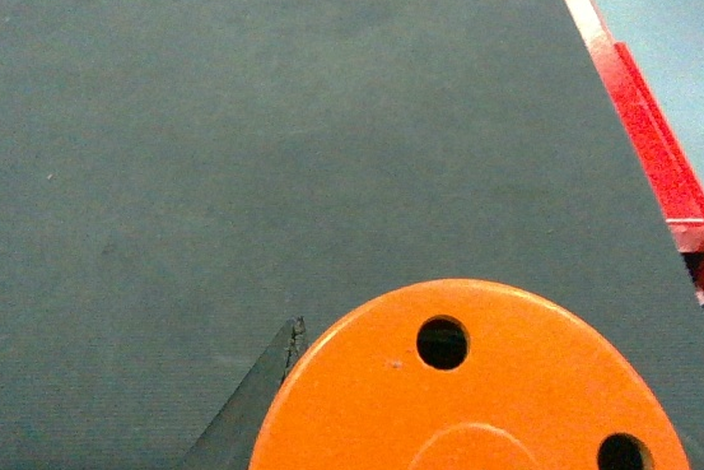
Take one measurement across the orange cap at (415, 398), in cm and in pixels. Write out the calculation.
True span ≈ 4.7 cm
Opposite edges: (275, 398), (654, 398)
Span in pixels = 654 − 275 = 379 px
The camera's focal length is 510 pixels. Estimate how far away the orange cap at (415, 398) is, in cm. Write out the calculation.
Depth = focal length × true span ÷ span in pixels = 510 × 4.7 ÷ 379 = 6.3 cm
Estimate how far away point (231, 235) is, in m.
0.348
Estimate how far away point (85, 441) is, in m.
0.267
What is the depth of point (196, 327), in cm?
30.3
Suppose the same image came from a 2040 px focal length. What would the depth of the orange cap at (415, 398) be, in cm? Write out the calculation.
Depth = focal length × true span ÷ span in pixels = 2040 × 4.7 ÷ 379 = 25.3 cm
